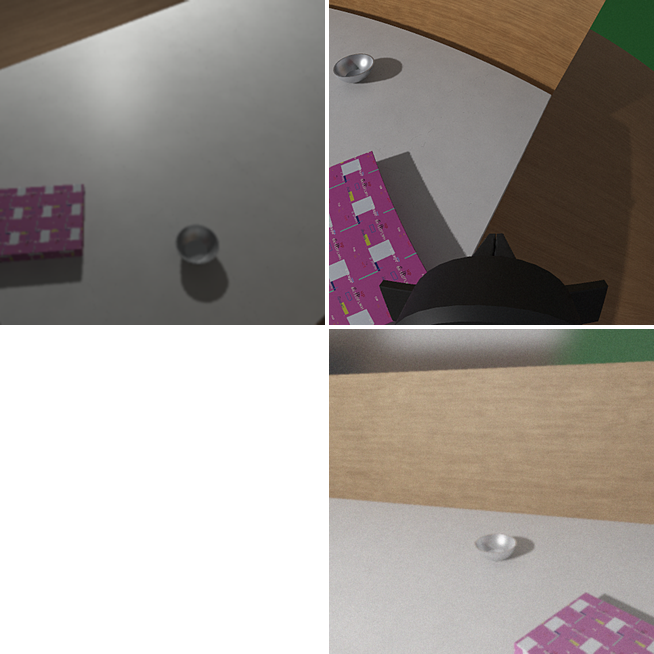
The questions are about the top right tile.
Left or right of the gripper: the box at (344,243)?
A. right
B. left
B

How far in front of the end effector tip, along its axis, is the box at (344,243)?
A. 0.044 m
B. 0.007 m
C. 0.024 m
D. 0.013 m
A

